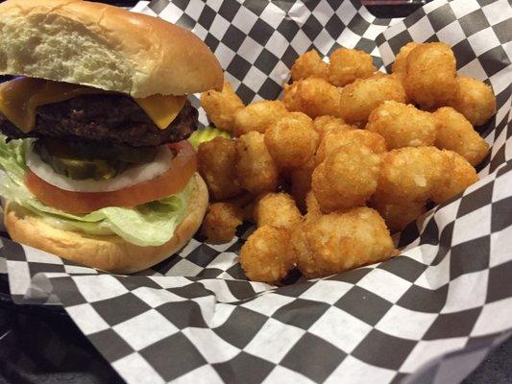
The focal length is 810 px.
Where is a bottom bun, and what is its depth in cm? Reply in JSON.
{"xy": [104, 245], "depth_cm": 42.3}
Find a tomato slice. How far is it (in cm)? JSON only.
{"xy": [125, 194], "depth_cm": 42.5}
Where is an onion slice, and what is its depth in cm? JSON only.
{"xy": [104, 184], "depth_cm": 42.6}
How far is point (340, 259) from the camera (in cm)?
38.8
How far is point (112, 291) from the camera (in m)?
0.367
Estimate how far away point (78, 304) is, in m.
0.353
